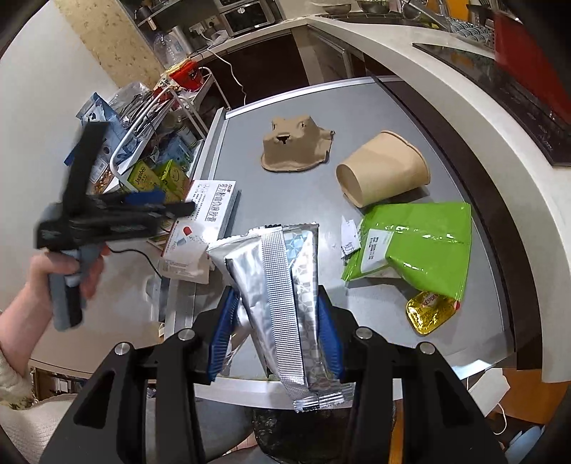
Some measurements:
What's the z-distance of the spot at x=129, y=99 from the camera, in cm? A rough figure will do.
52cm
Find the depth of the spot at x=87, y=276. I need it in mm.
158mm
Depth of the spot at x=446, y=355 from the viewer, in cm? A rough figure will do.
13cm
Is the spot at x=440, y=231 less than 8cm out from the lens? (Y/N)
N
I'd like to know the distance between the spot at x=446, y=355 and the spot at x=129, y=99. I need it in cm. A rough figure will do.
98cm
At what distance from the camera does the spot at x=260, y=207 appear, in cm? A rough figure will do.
28cm
